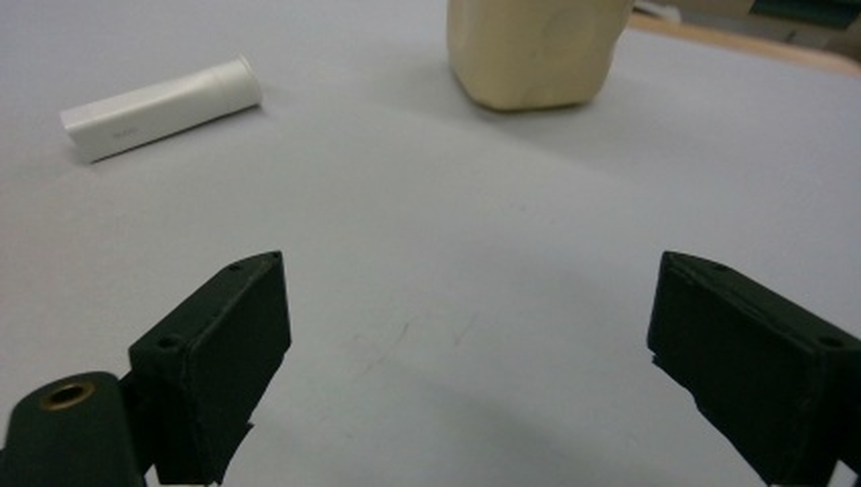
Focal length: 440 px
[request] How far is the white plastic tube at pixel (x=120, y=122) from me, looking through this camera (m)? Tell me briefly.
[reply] Close to 0.207m.
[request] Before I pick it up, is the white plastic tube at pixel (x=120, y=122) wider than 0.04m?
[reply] No.
